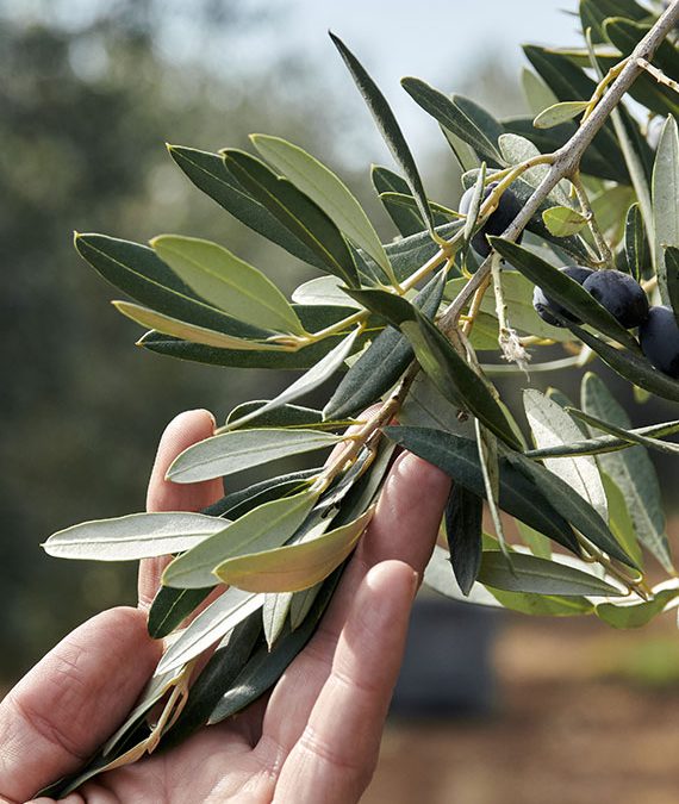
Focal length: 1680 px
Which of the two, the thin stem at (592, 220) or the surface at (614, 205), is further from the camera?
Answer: surface at (614, 205)
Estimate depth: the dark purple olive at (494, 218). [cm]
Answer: 41.7
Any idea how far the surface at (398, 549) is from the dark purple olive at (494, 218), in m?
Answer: 0.091
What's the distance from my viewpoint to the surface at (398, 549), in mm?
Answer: 442
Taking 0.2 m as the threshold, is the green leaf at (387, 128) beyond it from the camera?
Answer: Yep.
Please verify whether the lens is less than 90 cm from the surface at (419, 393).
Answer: Yep.
